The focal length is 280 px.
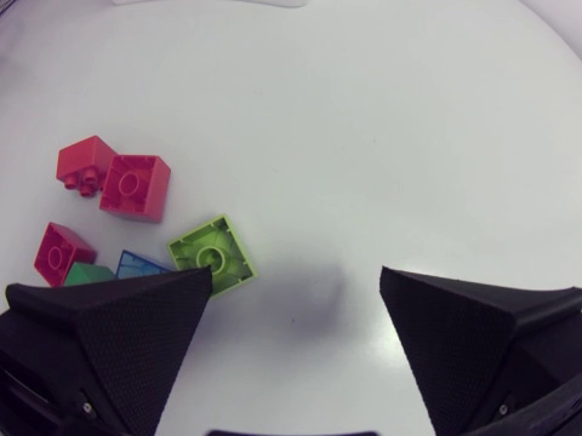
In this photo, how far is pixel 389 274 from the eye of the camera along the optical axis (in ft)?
0.318

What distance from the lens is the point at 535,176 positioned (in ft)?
0.515

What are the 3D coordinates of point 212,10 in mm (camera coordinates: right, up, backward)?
(-70, 180, -183)

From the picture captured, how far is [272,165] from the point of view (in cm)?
15.1

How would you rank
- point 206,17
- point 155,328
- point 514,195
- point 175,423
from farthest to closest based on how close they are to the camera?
1. point 206,17
2. point 514,195
3. point 175,423
4. point 155,328

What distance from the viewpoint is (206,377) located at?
0.125 m

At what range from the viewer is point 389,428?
0.389 feet

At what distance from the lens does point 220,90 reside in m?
0.162

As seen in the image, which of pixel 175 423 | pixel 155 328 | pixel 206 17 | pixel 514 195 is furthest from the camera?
pixel 206 17

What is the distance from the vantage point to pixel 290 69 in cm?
16.7

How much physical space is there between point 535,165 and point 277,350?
0.239m

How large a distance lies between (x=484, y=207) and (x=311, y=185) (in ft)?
0.383

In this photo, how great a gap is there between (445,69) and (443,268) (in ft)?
0.521

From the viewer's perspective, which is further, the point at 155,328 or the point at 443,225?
the point at 443,225

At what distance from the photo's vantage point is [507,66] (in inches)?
7.29

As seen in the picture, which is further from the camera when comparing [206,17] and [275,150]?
[206,17]

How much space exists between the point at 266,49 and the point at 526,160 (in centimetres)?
22.4

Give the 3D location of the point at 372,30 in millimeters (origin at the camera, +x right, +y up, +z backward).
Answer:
(66, 153, -181)

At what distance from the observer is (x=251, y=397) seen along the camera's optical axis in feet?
0.403

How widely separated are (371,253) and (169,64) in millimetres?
190

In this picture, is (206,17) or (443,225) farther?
(206,17)

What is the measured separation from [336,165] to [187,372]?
0.143 meters

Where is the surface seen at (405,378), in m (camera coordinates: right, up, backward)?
(0.063, -0.091, -0.126)
